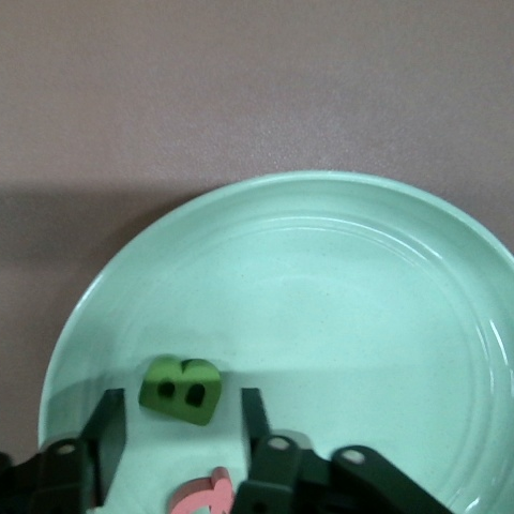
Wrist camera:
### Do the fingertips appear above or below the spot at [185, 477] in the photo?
above

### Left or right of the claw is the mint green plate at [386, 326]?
right

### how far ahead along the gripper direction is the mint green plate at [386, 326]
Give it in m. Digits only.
0.010

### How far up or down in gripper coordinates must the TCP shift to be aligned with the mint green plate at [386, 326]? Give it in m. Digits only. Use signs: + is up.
0.031

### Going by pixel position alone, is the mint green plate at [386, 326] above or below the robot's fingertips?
above

